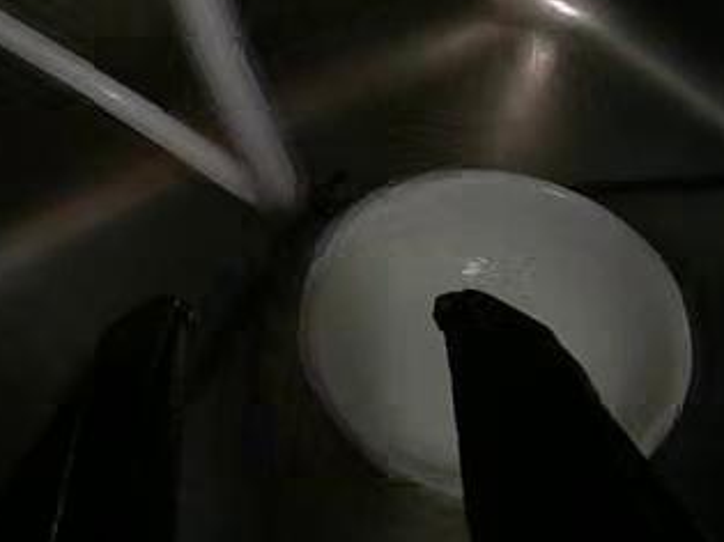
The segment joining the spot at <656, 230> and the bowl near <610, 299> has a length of 6.4 cm.
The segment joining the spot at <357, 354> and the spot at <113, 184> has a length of 12.7 cm.
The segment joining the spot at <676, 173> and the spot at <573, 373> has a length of 38.5 cm.
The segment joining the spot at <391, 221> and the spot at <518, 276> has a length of 5.7 cm.
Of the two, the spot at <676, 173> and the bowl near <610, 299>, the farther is the spot at <676, 173>.
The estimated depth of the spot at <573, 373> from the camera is 9.3 cm.
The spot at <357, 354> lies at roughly 36.7 cm from the camera.
